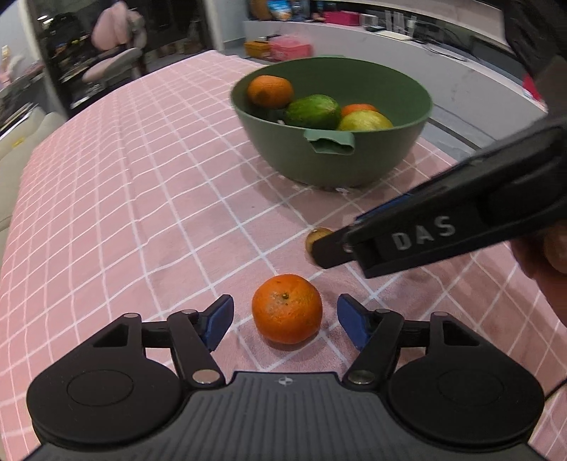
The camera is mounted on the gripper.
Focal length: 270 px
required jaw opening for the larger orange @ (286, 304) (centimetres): 4
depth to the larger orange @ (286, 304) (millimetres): 142
